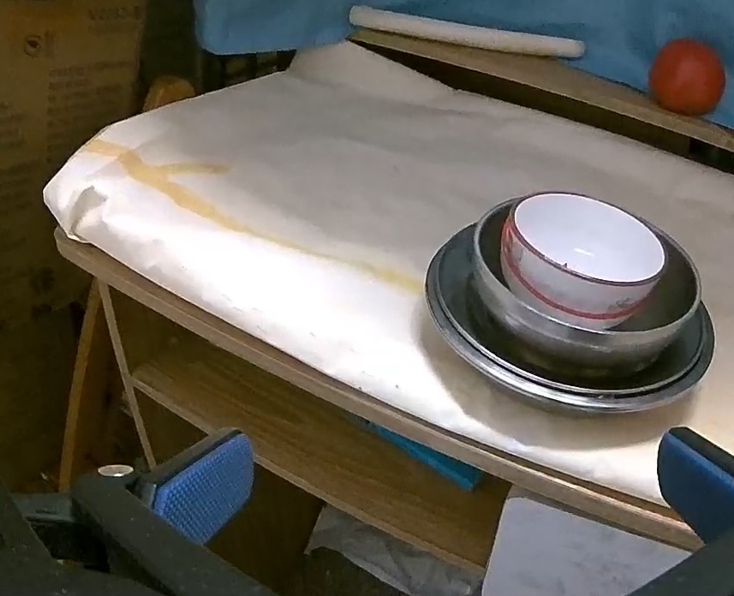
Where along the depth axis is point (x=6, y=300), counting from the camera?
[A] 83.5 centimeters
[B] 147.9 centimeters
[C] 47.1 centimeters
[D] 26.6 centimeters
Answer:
C
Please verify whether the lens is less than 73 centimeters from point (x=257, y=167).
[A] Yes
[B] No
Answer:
A
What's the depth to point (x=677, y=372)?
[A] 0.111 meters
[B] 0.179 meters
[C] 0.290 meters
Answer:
C
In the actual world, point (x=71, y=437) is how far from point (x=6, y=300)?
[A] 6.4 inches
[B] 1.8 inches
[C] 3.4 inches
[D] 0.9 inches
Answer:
A
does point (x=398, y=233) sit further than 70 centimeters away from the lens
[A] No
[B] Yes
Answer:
A
